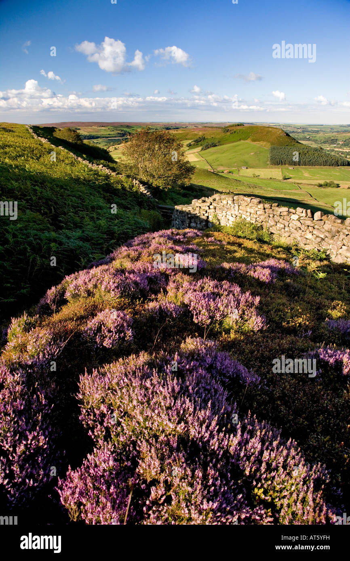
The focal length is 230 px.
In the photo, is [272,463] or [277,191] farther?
[277,191]

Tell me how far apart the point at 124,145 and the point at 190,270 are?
120 ft

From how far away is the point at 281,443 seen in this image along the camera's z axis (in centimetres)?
254

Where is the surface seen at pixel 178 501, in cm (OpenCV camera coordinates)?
(3, 189, 201)

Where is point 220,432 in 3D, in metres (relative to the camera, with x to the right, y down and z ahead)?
(0.50, 1.67, 2.58)

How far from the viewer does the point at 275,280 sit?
22.5 feet

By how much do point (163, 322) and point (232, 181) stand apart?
215 feet

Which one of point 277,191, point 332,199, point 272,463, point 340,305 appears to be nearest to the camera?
point 272,463

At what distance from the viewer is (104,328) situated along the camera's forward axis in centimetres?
405

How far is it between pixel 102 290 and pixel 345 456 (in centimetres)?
467

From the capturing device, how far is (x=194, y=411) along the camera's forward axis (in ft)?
8.68

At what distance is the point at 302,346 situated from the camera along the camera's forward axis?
13.5 ft

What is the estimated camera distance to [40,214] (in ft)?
34.8

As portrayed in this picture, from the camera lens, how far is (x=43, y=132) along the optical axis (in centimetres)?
3672

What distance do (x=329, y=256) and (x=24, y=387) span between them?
40.8 ft

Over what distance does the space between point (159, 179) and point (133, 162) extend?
23.6 ft

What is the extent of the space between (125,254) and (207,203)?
10762 millimetres

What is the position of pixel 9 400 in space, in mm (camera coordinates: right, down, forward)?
(-1861, 1351, 2646)

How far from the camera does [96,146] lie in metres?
44.1

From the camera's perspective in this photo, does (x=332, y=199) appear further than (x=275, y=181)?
No

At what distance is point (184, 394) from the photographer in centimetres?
283
